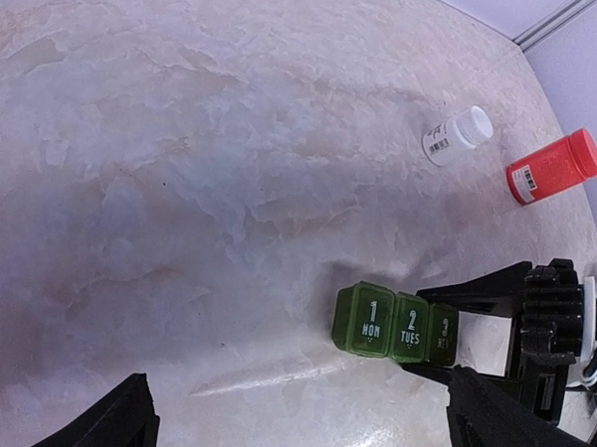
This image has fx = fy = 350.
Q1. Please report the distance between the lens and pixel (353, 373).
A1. I'd say 200 millimetres.

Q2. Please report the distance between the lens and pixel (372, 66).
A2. I'd say 296 millimetres.

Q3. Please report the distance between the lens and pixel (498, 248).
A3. I'd say 303 millimetres.

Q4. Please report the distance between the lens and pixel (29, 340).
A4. I'd say 129 millimetres.

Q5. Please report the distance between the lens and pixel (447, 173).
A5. I'd say 296 millimetres.

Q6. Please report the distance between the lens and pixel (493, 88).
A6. I'd say 412 millimetres.

